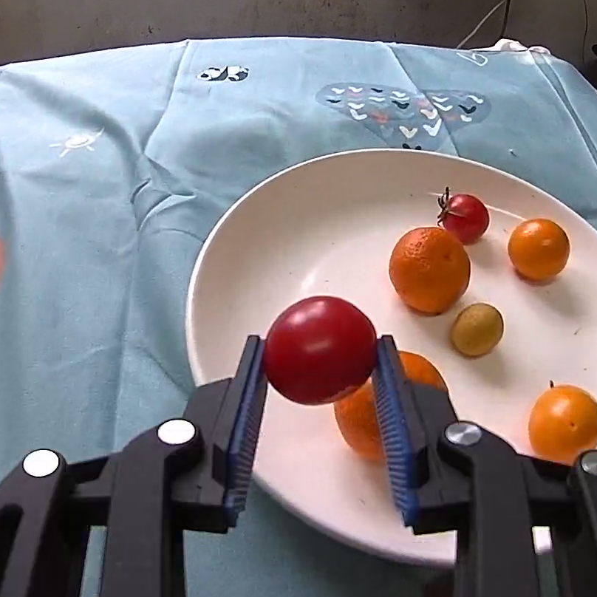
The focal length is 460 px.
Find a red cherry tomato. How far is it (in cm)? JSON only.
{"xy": [319, 348], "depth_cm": 10.9}
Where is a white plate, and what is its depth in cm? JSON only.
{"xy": [319, 227], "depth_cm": 27.2}
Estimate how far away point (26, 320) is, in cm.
20.6
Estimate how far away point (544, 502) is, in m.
0.061
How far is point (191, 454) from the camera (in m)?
0.074
